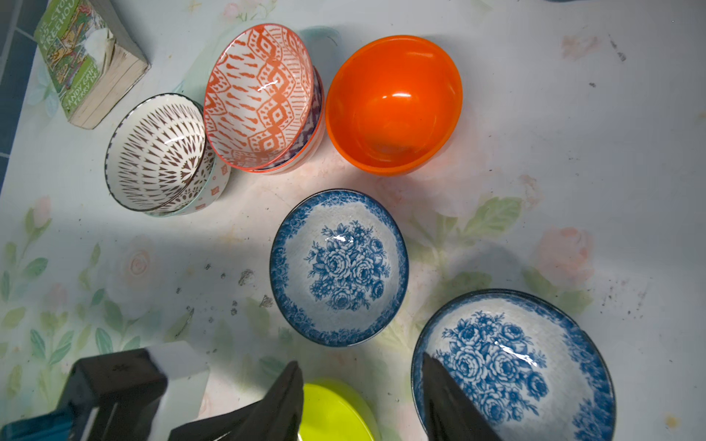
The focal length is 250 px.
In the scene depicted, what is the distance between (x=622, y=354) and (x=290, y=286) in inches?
10.84

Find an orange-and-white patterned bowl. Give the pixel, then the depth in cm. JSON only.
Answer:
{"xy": [260, 95], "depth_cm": 25.9}

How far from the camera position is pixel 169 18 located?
14.23 inches

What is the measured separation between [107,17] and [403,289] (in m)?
0.52

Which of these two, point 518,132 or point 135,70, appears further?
point 135,70

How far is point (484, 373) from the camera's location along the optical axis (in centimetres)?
20.7

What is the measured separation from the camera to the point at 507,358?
0.20m

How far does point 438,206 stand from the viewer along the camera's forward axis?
0.788ft

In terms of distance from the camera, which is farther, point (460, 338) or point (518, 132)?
point (518, 132)

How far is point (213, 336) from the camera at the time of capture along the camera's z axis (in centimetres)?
28.0

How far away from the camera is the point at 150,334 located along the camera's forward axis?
0.30 meters

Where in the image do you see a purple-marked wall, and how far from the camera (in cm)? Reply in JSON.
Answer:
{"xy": [316, 114], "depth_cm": 21.0}

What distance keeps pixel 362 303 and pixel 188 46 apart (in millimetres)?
403

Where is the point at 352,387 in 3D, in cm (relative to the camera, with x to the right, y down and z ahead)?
(-0.3, 14.3, 23.8)

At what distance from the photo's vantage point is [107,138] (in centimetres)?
36.0

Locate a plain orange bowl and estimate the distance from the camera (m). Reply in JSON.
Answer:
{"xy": [392, 103], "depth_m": 0.248}

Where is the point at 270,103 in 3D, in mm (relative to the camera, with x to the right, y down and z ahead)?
(-90, -123, 261)

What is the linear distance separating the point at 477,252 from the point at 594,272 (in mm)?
91

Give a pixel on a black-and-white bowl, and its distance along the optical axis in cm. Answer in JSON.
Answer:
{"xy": [160, 152], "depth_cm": 28.2}

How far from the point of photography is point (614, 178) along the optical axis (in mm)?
212

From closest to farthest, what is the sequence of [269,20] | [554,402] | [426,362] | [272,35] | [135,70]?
[426,362] → [554,402] → [272,35] → [269,20] → [135,70]
